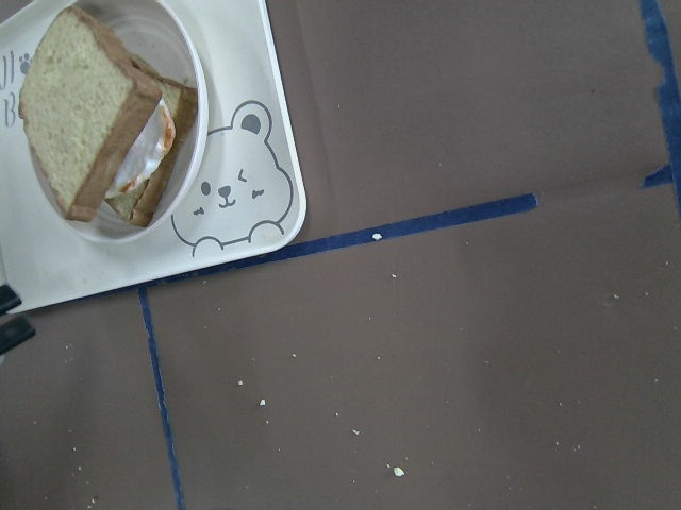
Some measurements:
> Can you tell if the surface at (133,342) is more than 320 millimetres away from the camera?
yes
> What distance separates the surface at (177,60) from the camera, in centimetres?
39.0 centimetres
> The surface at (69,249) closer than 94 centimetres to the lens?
yes
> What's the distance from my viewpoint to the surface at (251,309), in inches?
14.8 inches
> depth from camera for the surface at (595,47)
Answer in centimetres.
26.7 centimetres
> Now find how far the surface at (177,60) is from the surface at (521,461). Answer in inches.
15.0 inches
